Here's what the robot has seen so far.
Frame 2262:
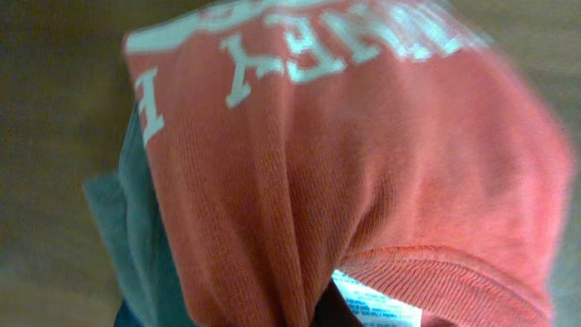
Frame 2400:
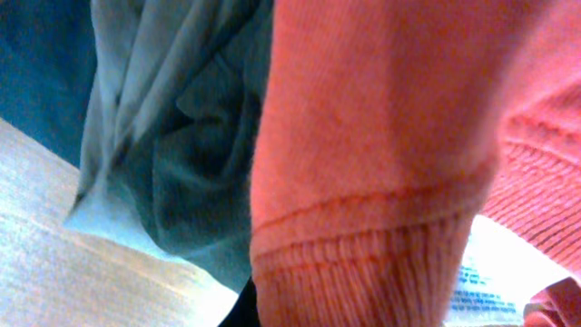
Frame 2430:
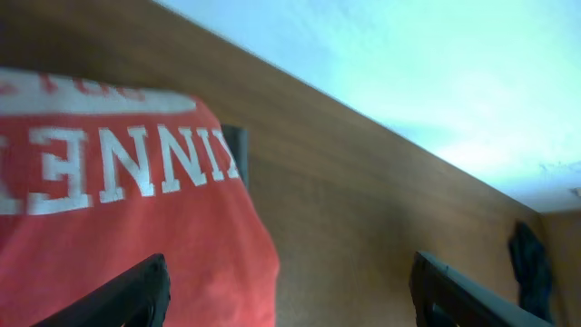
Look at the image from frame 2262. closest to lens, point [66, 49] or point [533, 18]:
point [533, 18]
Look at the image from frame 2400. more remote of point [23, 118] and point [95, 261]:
point [95, 261]
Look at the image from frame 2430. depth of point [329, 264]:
39.0 centimeters
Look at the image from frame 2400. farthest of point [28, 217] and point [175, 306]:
point [175, 306]
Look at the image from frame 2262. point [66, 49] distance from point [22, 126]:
9.5 centimeters
